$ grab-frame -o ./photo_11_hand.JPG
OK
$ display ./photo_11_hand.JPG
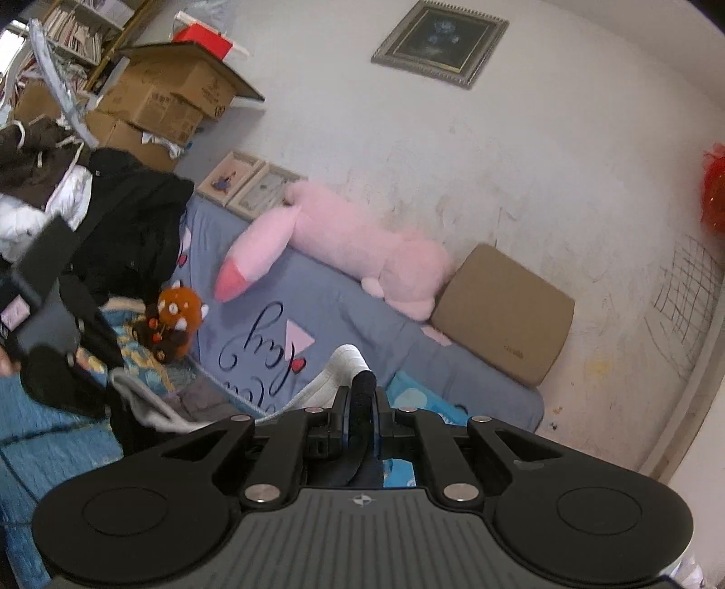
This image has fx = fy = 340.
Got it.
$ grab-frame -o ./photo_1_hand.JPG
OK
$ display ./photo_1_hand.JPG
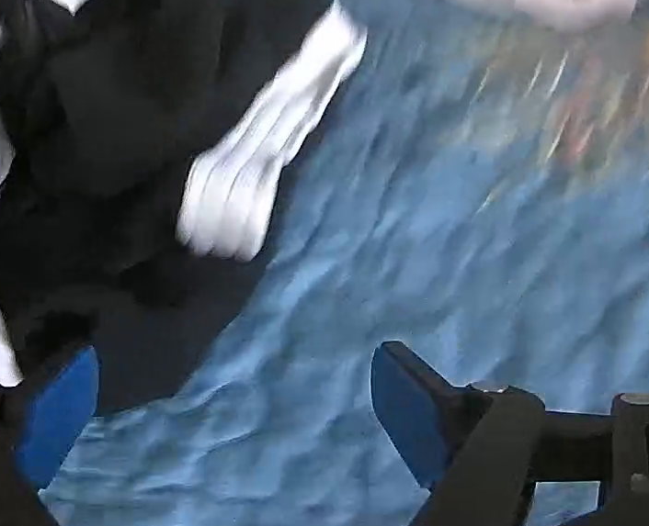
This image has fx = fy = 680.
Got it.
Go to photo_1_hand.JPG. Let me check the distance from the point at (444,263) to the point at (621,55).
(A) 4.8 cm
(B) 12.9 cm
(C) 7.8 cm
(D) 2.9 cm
B

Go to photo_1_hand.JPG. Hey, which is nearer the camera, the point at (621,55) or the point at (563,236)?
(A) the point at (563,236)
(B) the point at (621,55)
A

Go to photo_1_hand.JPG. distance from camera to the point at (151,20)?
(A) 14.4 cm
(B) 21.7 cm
B

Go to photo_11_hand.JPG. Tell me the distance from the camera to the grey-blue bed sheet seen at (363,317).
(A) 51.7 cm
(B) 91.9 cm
B

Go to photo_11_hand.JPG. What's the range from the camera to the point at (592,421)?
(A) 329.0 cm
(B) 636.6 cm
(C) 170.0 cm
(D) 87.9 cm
D

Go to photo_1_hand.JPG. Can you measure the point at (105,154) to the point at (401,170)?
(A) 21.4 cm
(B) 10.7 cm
B

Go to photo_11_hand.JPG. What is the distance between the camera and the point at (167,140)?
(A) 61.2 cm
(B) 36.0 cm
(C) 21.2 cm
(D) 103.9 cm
D

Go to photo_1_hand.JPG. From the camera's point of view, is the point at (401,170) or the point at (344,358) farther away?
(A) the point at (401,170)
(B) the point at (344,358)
A

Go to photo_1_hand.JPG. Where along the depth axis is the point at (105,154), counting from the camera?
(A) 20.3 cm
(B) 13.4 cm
A

